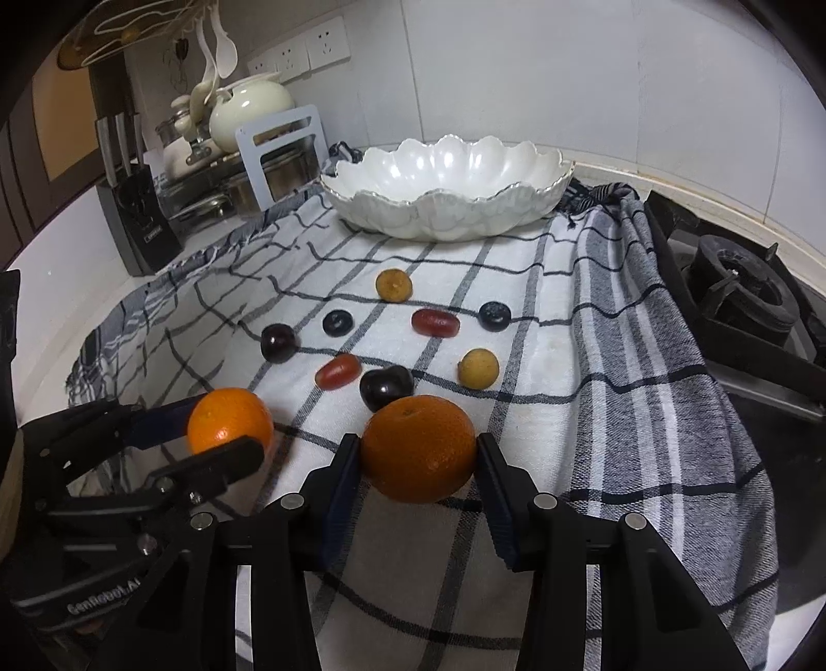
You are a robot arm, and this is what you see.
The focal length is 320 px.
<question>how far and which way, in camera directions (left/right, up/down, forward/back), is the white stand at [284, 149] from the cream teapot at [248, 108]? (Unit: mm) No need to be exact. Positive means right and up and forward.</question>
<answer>48, -52, 78</answer>
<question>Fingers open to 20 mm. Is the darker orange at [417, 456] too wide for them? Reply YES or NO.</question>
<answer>YES.</answer>
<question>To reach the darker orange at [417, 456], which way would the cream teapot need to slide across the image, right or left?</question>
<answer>right</answer>
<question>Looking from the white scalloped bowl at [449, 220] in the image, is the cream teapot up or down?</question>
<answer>up</answer>
